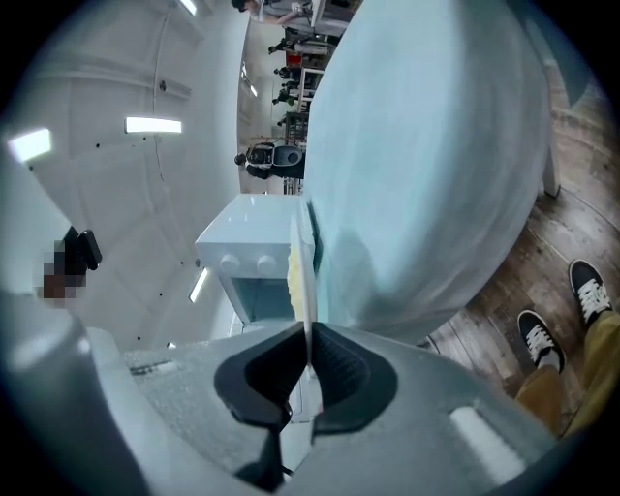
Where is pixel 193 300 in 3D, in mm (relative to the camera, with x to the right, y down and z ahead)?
(-2310, 991, 2316)

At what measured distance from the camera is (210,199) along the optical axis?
131.97 inches

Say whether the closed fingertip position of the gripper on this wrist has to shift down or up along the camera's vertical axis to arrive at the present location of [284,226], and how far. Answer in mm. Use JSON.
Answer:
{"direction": "up", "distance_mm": 106}

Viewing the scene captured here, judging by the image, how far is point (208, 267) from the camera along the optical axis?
0.276m

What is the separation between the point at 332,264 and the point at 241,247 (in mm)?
169

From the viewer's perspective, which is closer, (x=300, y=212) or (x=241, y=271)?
(x=241, y=271)

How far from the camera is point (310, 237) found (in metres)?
0.291

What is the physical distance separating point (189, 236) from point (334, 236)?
4.424 metres

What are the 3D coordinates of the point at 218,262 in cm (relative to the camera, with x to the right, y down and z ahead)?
(-19.0, 2.4, 26.9)

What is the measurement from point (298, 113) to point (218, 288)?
16.957 ft

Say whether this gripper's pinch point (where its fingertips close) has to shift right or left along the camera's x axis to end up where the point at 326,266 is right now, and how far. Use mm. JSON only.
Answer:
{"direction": "right", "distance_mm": 35}

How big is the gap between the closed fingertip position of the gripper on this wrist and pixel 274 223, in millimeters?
257

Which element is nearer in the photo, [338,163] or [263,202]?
[338,163]

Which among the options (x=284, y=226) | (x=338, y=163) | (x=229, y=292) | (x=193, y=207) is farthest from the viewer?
(x=193, y=207)

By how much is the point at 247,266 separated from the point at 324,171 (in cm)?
26.0

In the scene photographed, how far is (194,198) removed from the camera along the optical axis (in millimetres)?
3206

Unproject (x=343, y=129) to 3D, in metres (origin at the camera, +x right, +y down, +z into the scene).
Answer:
(0.046, -0.175, 0.174)

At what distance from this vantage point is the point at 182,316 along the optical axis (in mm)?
2650

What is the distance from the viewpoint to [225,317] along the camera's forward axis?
3.259 meters

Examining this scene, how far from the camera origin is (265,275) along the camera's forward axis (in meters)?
0.301

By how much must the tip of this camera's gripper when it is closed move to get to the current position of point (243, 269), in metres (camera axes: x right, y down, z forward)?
(-0.133, -0.012, 0.178)

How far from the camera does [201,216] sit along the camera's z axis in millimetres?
3541

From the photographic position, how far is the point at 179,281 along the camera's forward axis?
8.982ft

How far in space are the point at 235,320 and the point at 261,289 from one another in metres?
3.480

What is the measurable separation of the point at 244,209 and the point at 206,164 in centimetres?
397.6

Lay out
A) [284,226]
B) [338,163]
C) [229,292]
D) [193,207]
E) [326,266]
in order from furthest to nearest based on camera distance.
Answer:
[193,207]
[229,292]
[284,226]
[326,266]
[338,163]

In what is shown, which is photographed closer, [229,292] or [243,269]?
[243,269]
